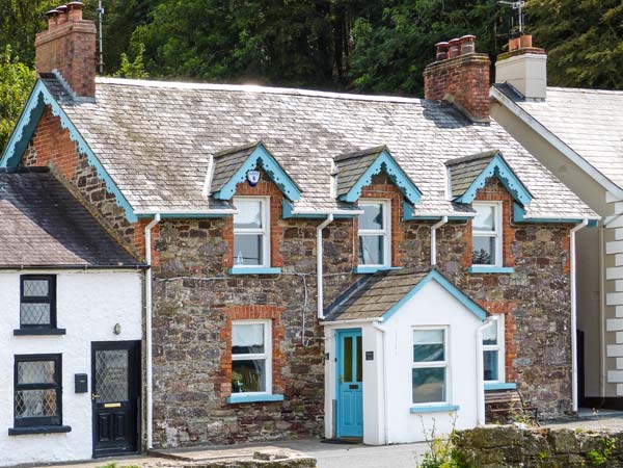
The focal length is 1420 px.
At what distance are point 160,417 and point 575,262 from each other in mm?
12240

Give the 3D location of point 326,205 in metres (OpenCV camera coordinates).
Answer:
(0.31, -0.59, 29.23)

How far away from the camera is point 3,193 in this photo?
28.7 m

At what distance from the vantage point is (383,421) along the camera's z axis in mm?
27422

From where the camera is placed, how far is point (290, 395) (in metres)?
28.8

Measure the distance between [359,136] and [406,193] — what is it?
9.09 ft

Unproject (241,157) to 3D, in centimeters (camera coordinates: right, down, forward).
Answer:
(-140, -153, 2839)

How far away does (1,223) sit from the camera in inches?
1077

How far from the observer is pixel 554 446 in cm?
1977

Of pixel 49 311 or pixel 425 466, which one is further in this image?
pixel 49 311

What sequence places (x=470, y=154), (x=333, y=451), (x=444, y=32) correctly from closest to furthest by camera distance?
(x=333, y=451) → (x=470, y=154) → (x=444, y=32)

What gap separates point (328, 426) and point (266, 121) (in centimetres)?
706

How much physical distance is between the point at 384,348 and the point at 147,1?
3204cm

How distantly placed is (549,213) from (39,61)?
38.6 feet

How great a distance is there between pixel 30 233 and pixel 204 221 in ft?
11.1

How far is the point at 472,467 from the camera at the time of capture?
62.3 ft

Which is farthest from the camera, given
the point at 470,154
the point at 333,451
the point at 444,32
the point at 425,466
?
the point at 444,32

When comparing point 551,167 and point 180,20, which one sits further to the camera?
point 180,20

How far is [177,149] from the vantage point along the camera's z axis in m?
29.3

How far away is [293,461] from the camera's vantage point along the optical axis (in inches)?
722

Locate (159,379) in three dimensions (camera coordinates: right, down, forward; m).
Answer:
(-2.92, 2.78, 27.23)

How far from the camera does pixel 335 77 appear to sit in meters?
52.7
